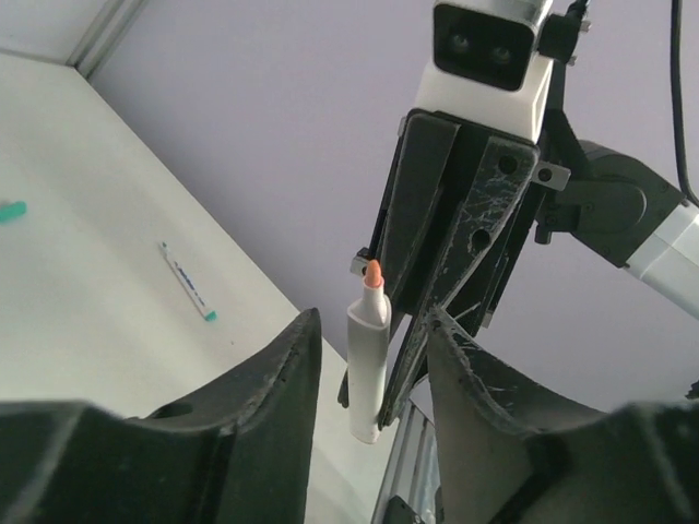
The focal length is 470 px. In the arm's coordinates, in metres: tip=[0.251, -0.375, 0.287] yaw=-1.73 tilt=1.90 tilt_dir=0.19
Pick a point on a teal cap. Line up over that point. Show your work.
Teal cap: at (4, 213)
Where the gripper would land: below the image
Offset right in the image ≈ -0.201 m
Offset up in the image ≈ 0.263 m
Image right, in the arm's axes = (cos(yaw), sin(yaw)) = (cos(-1.73), sin(-1.73)) = (-0.159, -0.987)
Image up, in the arm's axes = (-sin(yaw), cos(yaw)) = (0.987, -0.159)
Move = offset right * image right + offset up * image up = -0.201 * (-0.159, -0.987) + 0.263 * (0.987, -0.159) = (0.292, 0.157) m
Goal = tip + move = (0.251, -0.375) + (0.292, 0.157) = (0.543, -0.218) m
Length of the move = sqrt(0.292^2 + 0.157^2) = 0.332 m
Already lined up (within 0.02 m)? 0.332 >= 0.02, so no
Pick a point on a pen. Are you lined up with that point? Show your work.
Pen: at (185, 281)
Where the gripper would land: below the image
Offset right in the image ≈ -0.048 m
Offset up in the image ≈ 0.357 m
Image right, in the arm's axes = (cos(yaw), sin(yaw)) = (cos(-1.73), sin(-1.73)) = (-0.159, -0.987)
Image up, in the arm's axes = (-sin(yaw), cos(yaw)) = (0.987, -0.159)
Move = offset right * image right + offset up * image up = -0.048 * (-0.159, -0.987) + 0.357 * (0.987, -0.159) = (0.360, -0.009) m
Goal = tip + move = (0.251, -0.375) + (0.360, -0.009) = (0.611, -0.384) m
Length of the move = sqrt(0.360^2 + (-0.009)^2) = 0.360 m
Lined up (within 0.02 m)? 0.360 >= 0.02, so no
